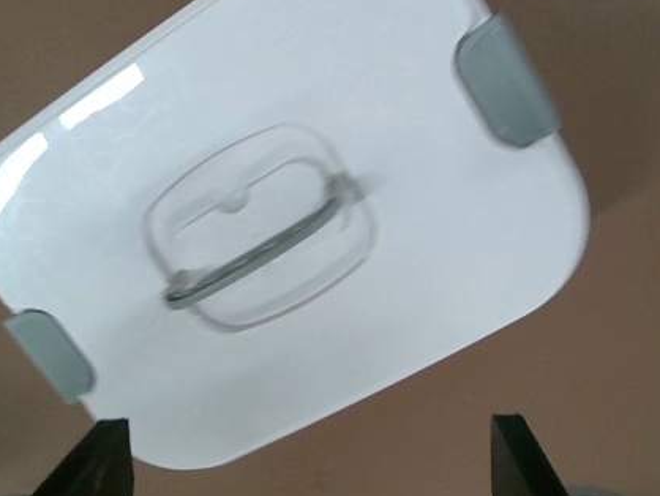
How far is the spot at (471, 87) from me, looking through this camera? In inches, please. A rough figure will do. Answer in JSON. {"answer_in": 12}
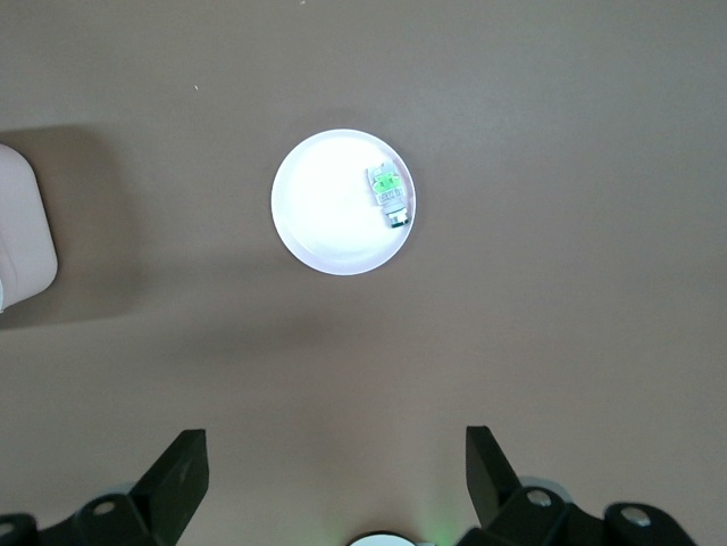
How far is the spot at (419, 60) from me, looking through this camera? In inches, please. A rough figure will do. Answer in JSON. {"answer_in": 21}
